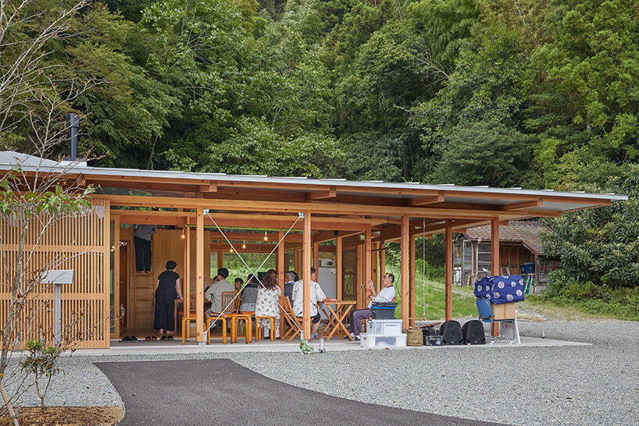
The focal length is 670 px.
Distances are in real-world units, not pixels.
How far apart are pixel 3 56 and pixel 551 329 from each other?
12.4 meters

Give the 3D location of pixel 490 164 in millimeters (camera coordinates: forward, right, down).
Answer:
(23562, 5997, -1715)

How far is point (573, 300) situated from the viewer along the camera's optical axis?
20.3 meters

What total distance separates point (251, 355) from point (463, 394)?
3503mm

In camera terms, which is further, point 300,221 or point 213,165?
point 213,165

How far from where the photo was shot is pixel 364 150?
2589 cm

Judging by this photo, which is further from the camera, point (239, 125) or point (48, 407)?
point (239, 125)

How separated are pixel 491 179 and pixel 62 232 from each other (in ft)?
61.4

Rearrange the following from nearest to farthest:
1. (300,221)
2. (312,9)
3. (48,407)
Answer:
(48,407) → (300,221) → (312,9)

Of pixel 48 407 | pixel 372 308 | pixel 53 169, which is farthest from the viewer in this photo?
pixel 372 308

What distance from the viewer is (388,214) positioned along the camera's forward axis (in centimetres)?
1065

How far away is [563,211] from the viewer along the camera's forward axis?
12305mm

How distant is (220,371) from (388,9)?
967 inches

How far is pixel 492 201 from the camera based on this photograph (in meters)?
11.2

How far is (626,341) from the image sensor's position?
39.2 feet

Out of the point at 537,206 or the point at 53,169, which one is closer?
the point at 53,169

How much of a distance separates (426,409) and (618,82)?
63.5 ft

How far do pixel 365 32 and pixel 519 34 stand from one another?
655cm

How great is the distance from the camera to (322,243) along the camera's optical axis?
15.1 metres

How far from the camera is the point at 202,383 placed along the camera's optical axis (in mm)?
6461

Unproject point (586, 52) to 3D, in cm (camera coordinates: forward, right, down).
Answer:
(2305, 917, -552)

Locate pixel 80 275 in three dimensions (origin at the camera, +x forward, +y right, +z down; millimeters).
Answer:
(8938, -3191, 838)

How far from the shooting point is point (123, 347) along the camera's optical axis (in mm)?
9500
